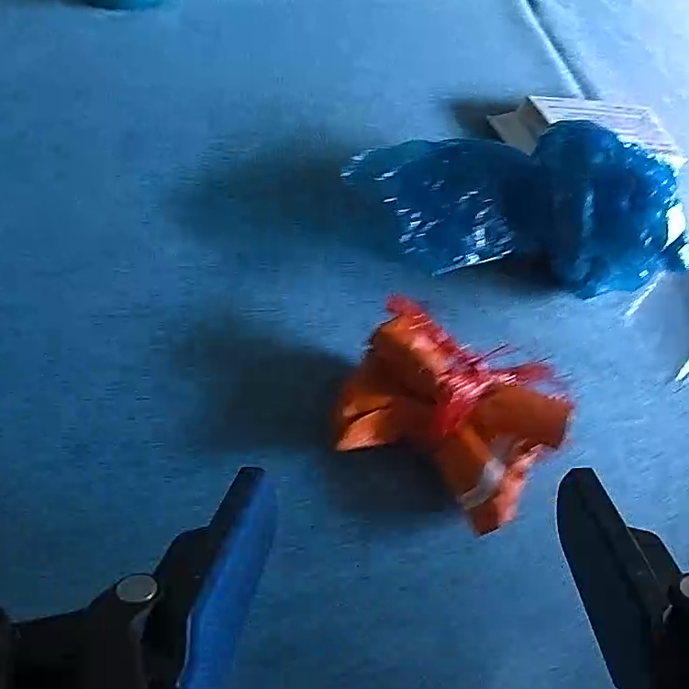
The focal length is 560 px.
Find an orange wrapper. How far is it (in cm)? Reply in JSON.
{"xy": [447, 416], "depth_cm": 16.0}
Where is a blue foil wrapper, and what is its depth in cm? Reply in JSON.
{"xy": [525, 215], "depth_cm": 19.6}
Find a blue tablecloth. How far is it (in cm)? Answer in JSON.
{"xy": [48, 274], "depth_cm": 16.3}
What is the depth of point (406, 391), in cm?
16.6
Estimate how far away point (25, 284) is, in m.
0.158
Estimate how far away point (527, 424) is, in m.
0.161
